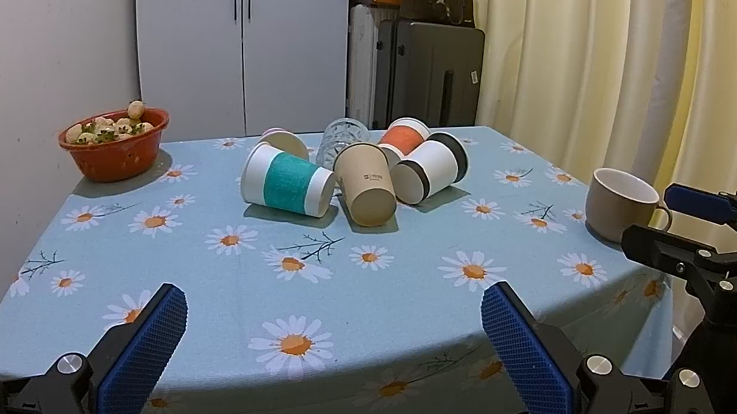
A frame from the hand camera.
Checking: how far is the orange bowl from my camera right now?
~45 cm
Please estimate the real-world length of the teal-banded cup at 276,179, taking its longest visible dimension.
~10 cm
is the teal-banded cup at 276,179 thinner than 10 cm across
(yes/no)
yes
Looking at the picture, what's the actual width of the brown paper cup at 359,165?
~5 cm
